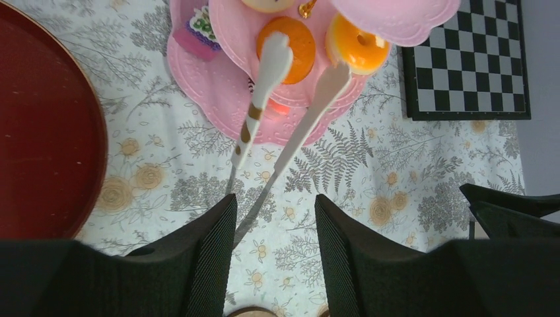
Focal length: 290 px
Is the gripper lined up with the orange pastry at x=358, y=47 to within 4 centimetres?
No
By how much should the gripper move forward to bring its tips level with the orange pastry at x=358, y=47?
About 18.0 centimetres
